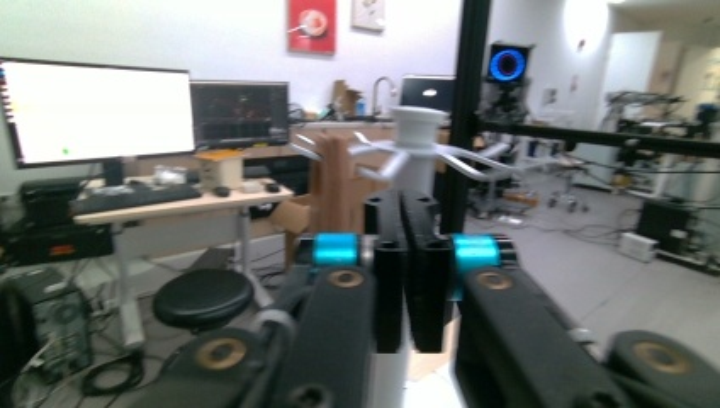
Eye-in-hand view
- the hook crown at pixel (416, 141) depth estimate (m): 0.16
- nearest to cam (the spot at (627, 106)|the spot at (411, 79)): spot at (411, 79)
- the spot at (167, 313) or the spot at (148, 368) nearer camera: spot at (167, 313)
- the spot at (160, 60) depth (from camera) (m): 2.45
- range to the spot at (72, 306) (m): 1.37
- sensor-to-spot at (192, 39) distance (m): 2.55
